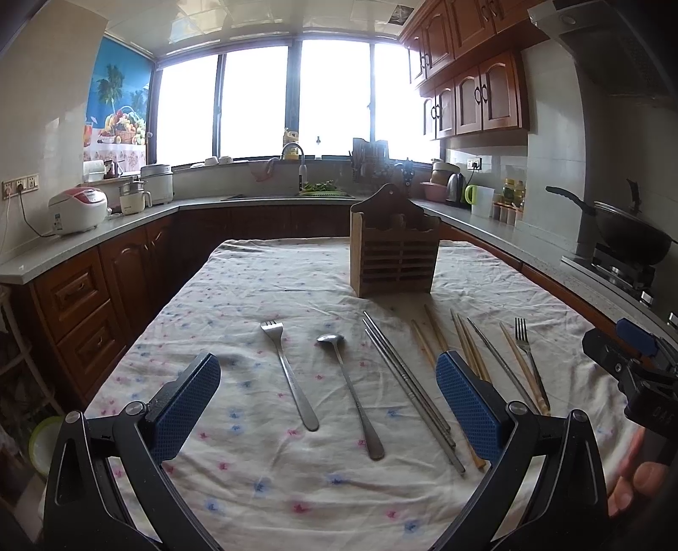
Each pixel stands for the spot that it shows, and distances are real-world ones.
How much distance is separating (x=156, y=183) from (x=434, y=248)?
1.847 meters

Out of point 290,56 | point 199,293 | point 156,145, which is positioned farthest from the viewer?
point 156,145

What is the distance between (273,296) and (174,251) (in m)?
1.281

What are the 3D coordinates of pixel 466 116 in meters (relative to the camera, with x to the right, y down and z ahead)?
(0.817, -0.942, 1.145)

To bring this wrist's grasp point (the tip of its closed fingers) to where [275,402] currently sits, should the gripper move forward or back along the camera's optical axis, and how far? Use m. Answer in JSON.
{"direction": "forward", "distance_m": 0.091}

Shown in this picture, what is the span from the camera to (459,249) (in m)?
0.712

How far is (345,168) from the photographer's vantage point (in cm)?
183.7

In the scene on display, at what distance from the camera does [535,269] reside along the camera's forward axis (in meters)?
0.526

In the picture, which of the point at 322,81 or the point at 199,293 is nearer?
the point at 199,293

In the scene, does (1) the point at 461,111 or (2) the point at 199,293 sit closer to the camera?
(2) the point at 199,293

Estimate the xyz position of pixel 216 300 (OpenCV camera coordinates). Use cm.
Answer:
(-18.0, 3.7, 40.3)

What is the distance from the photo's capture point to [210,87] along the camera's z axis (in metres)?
1.686

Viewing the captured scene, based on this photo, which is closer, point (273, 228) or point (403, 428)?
point (403, 428)

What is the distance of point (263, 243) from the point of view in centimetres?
71.3

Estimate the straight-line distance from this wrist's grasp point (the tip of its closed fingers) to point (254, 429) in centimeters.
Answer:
12.8

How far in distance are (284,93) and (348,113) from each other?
0.570 meters

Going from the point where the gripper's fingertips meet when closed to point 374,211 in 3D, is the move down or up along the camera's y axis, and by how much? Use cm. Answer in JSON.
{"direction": "up", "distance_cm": 15.1}

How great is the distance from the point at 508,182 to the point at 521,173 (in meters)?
0.098

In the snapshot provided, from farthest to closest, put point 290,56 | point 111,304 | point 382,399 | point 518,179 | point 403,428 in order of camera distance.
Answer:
point 290,56
point 518,179
point 111,304
point 382,399
point 403,428

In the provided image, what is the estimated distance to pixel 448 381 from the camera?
3.69 inches

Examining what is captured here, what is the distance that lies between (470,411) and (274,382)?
212mm

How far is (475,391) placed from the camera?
73mm

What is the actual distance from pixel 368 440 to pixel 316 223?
4.447 ft

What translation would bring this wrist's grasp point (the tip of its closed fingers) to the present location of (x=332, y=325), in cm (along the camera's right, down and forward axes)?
(0.9, 2.9, 21.9)

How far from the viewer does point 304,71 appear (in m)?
1.715

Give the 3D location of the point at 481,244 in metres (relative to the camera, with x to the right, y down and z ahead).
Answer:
(0.544, -0.118, 0.794)

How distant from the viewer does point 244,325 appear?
341 millimetres
